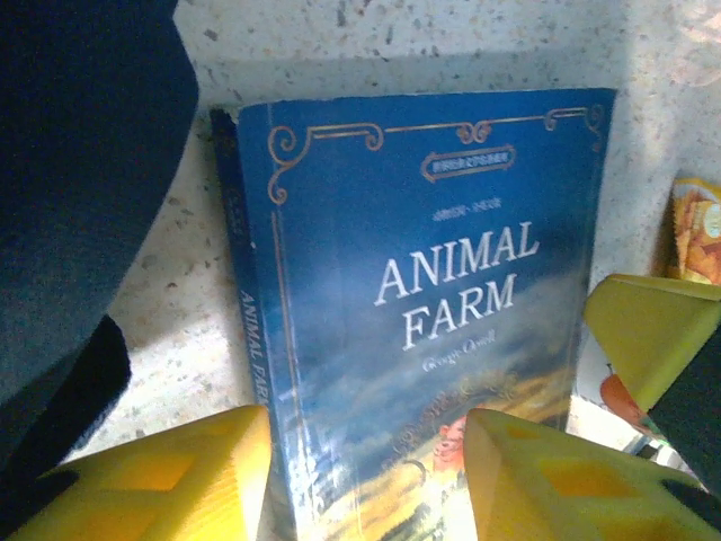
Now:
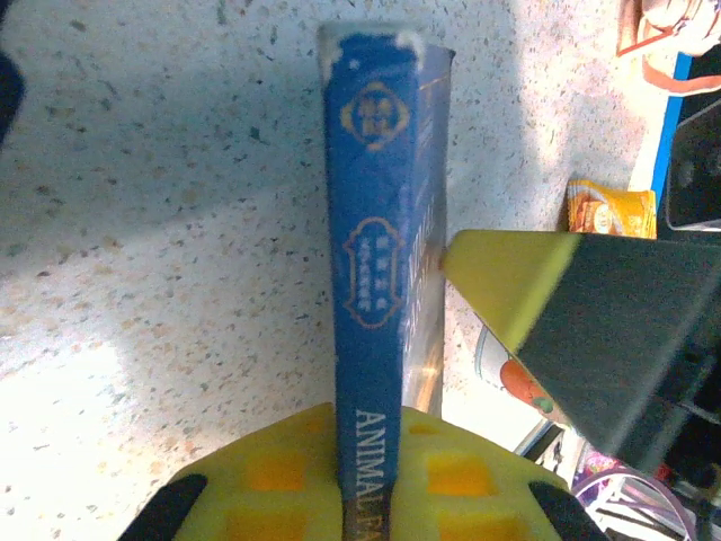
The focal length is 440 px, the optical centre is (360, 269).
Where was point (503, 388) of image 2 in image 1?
[602, 405]
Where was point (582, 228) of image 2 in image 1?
[690, 231]
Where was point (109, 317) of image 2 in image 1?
[228, 329]
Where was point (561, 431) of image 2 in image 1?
[657, 452]
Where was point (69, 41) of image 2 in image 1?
[203, 51]
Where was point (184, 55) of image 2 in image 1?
[305, 60]
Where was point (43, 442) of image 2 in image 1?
hidden
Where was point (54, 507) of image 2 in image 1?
hidden
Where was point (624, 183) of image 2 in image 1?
out of view
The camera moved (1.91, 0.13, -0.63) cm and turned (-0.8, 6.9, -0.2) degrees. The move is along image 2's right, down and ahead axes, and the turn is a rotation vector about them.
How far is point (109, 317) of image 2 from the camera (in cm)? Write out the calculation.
Same point in image 1: (228, 329)
Lens distortion: small
Without the rotation = (228, 329) rotated by (0.8, -6.9, 0.2) degrees = (168, 325)
Shift in x = 168 - 109 = 59 px
Pixels from centre = 168 - 360 = -192 px
Depth = (focal length * move right - pixels from centre * move ahead) / shift = (440 * 1.91 - (-192) * (-0.63)) / 59 = (840.4 - 120.96) / 59 = 719.44 / 59 = 12.2 cm
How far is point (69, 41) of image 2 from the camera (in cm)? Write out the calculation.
Same point in image 1: (203, 51)
Lens distortion: small
Without the rotation = (203, 51) rotated by (0.8, -6.9, 0.2) degrees = (140, 31)
Shift in x = 140 - 69 = 71 px
Pixels from centre = 140 - 360 = -220 px
Depth = (focal length * move right - pixels from centre * move ahead) / shift = (440 * 1.91 - (-220) * (-0.63)) / 71 = (840.4 - 138.6) / 71 = 701.8 / 71 = 9.9 cm
